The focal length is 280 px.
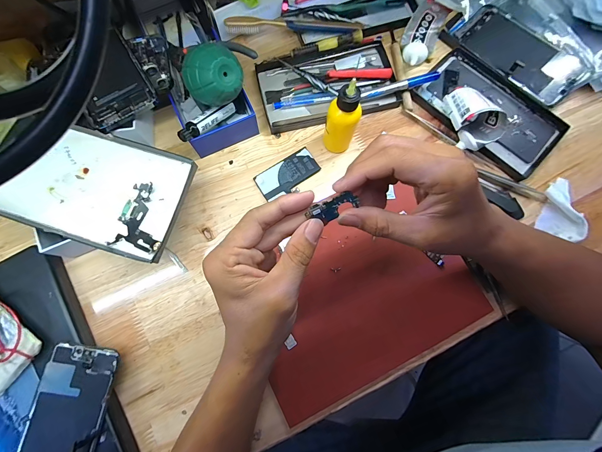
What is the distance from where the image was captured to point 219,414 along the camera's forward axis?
8.17 inches

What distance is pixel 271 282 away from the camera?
19.5 centimetres

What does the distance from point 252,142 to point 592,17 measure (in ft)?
1.482

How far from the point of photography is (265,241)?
0.213 meters

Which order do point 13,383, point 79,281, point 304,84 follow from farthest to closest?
point 304,84 → point 79,281 → point 13,383

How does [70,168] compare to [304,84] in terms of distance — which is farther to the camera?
[304,84]

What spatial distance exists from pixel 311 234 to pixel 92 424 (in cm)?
27.2

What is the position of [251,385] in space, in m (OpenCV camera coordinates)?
(-0.037, 0.118, 0.211)

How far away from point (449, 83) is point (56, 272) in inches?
20.63

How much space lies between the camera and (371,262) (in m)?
0.321

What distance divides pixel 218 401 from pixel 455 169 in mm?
231

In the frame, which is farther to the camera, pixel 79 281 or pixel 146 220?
pixel 79 281

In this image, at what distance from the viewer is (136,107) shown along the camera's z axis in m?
0.298

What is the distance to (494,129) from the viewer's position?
1.077ft

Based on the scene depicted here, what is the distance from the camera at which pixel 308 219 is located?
0.697ft

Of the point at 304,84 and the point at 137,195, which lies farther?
the point at 304,84

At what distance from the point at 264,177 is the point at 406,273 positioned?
0.654 feet

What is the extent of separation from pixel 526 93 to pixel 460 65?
8.8 cm

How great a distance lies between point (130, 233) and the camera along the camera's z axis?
27.8cm

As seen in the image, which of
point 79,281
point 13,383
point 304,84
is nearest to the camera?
point 13,383

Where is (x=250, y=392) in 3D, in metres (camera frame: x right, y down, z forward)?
(-0.038, 0.124, 0.213)

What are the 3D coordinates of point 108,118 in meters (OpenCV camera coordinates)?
(-0.207, -0.116, 0.294)

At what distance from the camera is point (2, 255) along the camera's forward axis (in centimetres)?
31.6
